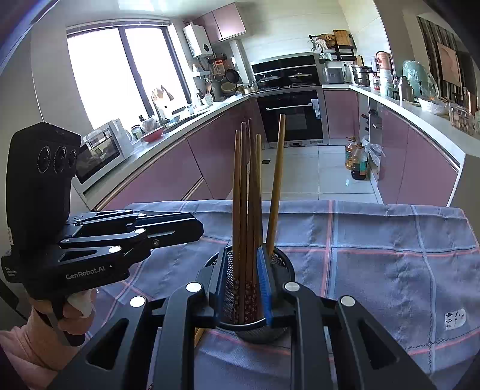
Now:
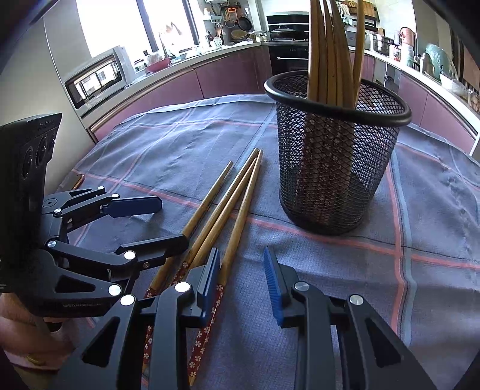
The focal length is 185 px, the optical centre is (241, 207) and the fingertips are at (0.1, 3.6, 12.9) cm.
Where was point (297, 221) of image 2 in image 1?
[239, 334]
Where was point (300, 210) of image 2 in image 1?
[239, 330]
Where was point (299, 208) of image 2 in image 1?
[238, 329]
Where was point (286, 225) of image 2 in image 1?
[233, 336]
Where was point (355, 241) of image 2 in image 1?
[274, 349]
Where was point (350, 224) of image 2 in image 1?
[272, 339]
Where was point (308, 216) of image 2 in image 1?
[245, 333]
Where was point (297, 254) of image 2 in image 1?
[236, 354]
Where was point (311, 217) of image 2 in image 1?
[246, 333]
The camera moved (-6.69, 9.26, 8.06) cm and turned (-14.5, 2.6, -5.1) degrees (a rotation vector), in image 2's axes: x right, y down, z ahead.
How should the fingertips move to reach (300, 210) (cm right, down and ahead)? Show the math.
Match in image 1: (239, 330)
Lens distortion: too large to triangulate
Estimated depth: about 12.9 cm
Right of the camera: about 4.3 cm
Down from the camera: about 0.2 cm
From the fingertips = (right, down, depth) - fingertips = (4.3, 0.2, 12.9) - (0.1, 3.6, 12.9) = (4.2, -3.4, 0.0) cm
Between the fingers? no
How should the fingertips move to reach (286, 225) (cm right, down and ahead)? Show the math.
Match in image 1: (233, 336)
Lens distortion: too large to triangulate
Estimated depth: about 14.0 cm
Right of the camera = (x - centre x) * depth / focal length = (286 - 241) * 14.0 / 185 = 3.4 cm
Down from the camera = (y - centre y) * depth / focal length = (225 - 207) * 14.0 / 185 = 1.4 cm
From the fingertips = (right, down, depth) - fingertips = (3.4, 1.4, 14.0) - (0.1, 3.6, 12.9) = (3.3, -2.2, 1.1) cm
Between the fingers? no
